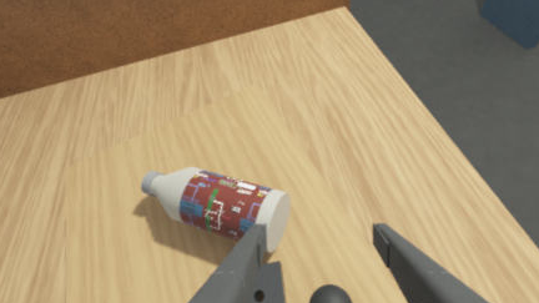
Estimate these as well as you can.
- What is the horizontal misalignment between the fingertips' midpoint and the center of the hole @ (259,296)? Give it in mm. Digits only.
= 71
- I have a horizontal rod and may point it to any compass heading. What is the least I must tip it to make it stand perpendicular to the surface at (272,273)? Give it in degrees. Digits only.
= 90
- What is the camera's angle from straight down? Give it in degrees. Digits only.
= 37
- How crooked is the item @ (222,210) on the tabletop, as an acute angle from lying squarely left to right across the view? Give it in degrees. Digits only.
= 23
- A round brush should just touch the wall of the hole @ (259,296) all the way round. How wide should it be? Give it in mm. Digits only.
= 11
